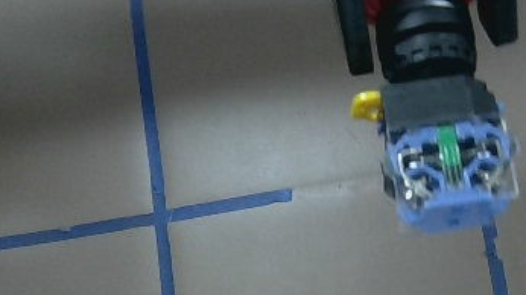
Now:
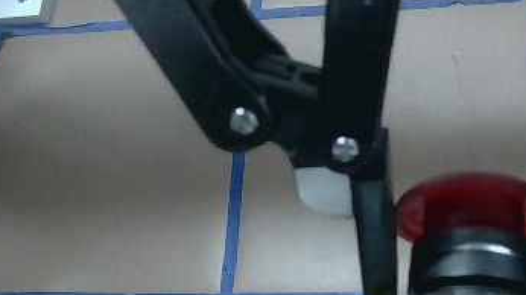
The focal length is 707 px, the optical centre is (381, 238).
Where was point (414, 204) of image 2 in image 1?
moved
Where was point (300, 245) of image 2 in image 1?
[222, 153]
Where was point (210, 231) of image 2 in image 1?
[131, 155]
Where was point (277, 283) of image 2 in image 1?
[207, 193]
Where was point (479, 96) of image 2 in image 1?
out of view
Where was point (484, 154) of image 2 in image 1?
hidden
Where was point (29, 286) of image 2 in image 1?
out of view
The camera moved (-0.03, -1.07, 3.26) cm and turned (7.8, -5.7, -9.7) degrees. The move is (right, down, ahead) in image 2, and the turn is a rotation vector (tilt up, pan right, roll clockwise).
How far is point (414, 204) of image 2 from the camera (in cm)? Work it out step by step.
Same point in image 1: it moved, so can't triangulate
Depth ~ 16.3 cm
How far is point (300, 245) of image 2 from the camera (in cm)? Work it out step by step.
Same point in image 1: (222, 153)
Lens distortion: small
Without the rotation = (222, 153) rotated by (-7.8, 5.7, 9.7) degrees = (303, 231)
Disparity in y = 231 - 245 = -14 px
Pixels from centre = 231 - 238 = -7 px
Depth = (focal length * move down - pixels from centre * move ahead) / disparity = (707 * (-1.07) - (-7) * 3.26) / (-14) = (-756.49 - (-22.82)) / (-14) = -733.67 / (-14) = 52.4 cm
